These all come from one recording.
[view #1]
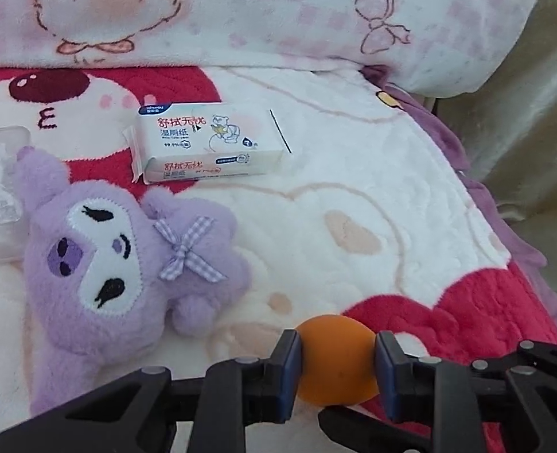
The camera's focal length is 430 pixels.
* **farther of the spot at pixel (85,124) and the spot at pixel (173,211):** the spot at pixel (85,124)
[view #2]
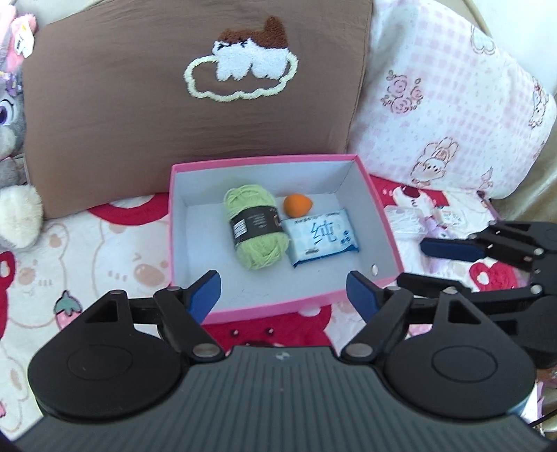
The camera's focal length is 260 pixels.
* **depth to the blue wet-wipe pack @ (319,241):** 41.3 centimetres
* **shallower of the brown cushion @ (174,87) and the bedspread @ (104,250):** the brown cushion
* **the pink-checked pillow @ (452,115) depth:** 39.8 centimetres
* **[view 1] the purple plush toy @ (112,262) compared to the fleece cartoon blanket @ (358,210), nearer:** the purple plush toy
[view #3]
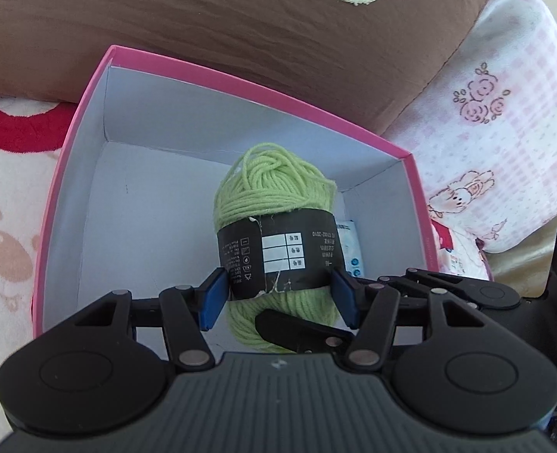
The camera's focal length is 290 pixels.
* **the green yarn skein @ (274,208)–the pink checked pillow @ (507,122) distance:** 37.0 centimetres
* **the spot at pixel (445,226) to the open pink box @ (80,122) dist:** 56.9 centimetres
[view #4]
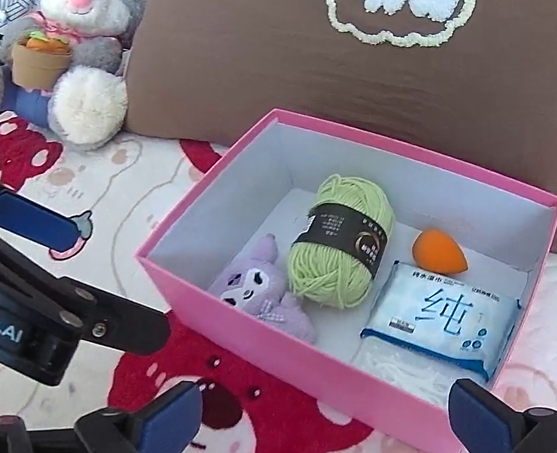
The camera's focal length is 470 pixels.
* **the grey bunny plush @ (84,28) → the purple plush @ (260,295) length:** 51.7 centimetres
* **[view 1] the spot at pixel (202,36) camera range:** 27.5 centimetres
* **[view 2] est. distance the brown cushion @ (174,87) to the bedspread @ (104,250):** 28.7 centimetres
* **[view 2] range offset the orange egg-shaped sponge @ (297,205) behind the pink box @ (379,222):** 6.6 centimetres
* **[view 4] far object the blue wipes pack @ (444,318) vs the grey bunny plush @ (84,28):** the grey bunny plush
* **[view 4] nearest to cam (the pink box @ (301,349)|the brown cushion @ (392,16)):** the pink box
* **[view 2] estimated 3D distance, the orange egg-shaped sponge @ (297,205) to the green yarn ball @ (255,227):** 10.2 centimetres
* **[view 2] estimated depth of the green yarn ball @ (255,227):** 35.2 centimetres
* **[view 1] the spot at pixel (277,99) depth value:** 29.7 centimetres
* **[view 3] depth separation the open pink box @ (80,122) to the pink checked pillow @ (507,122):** 16.6 centimetres
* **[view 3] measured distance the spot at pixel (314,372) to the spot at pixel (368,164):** 26.4 centimetres
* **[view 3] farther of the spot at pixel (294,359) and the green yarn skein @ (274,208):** the green yarn skein @ (274,208)
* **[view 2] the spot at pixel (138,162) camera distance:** 35.7 centimetres
